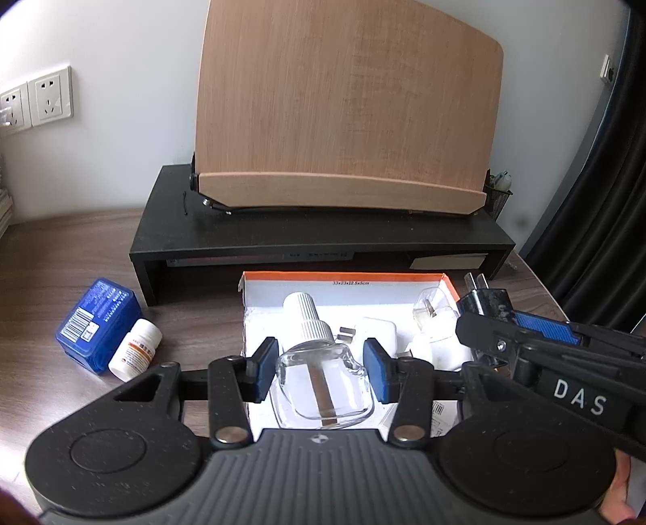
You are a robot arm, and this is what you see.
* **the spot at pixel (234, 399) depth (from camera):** 7.6 centimeters
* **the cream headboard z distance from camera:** cream headboard not found
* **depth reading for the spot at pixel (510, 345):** 10.3 centimeters
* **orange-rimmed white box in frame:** yes
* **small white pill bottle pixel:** (135, 349)
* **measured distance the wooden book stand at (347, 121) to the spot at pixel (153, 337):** 29.3 centimeters
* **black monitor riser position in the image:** (323, 242)
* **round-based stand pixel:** not in the image
